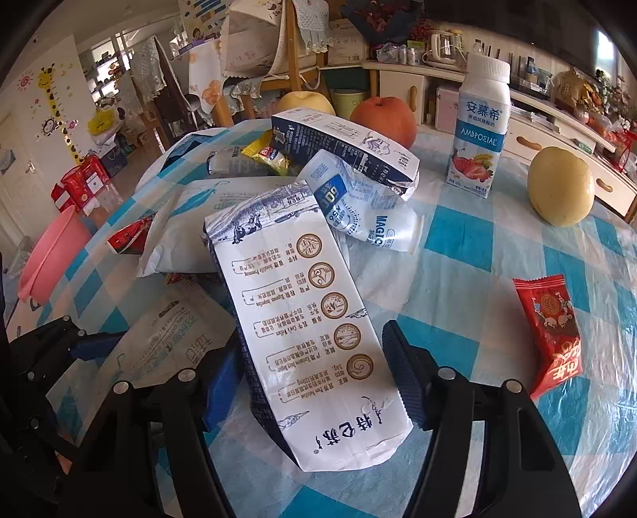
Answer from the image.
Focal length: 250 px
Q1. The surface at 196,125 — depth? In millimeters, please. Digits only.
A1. 1141

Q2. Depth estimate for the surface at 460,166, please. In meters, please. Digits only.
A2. 0.191

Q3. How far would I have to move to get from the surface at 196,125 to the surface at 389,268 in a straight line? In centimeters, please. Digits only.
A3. 149.1

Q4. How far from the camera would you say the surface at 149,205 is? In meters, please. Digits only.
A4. 0.282

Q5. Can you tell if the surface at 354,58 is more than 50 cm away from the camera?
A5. yep

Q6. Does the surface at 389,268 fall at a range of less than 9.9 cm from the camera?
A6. nope

